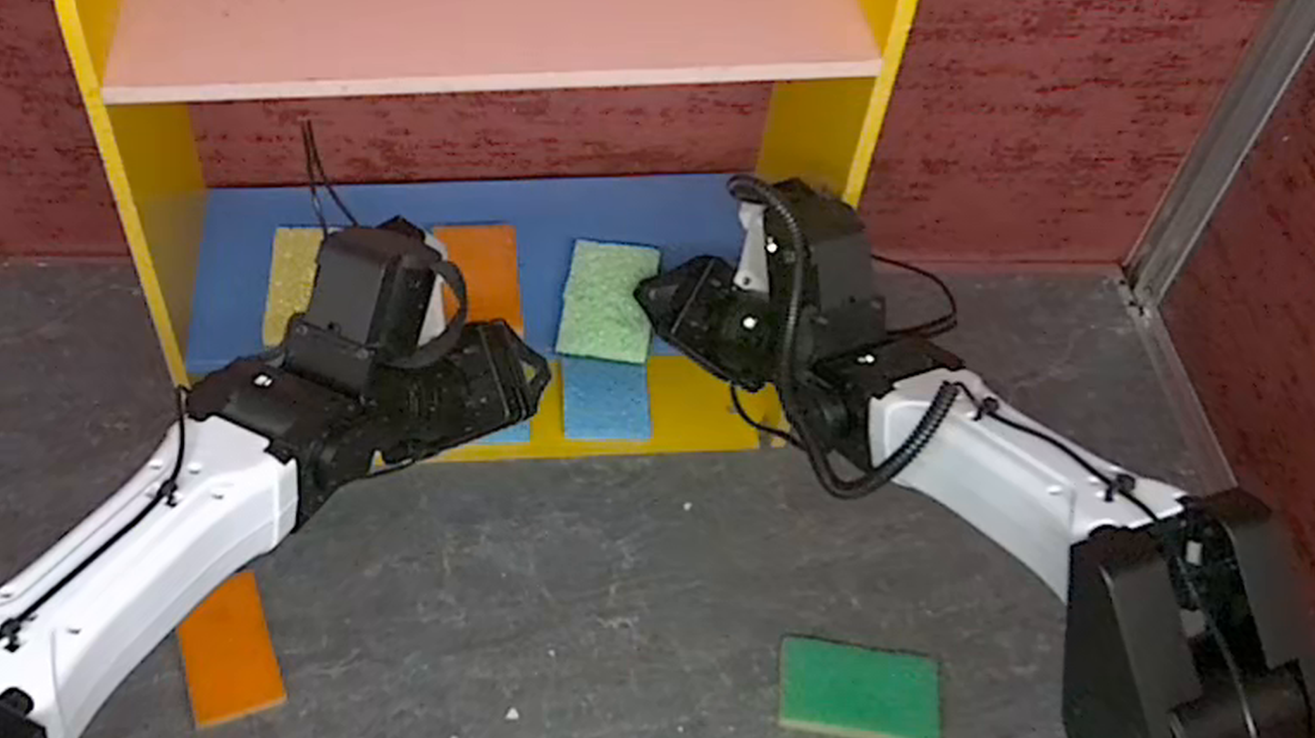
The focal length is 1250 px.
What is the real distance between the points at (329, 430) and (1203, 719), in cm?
41.2
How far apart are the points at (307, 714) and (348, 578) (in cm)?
12.0
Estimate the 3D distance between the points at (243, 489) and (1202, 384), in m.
1.018
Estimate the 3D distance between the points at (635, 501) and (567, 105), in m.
0.357
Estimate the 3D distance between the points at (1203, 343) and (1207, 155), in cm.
18.6
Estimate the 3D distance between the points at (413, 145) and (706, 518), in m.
0.435
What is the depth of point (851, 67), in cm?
79.0
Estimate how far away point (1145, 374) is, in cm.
117.6
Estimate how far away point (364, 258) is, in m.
0.648
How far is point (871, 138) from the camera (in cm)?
83.9
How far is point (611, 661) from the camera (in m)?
0.970
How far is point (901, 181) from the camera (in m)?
1.188
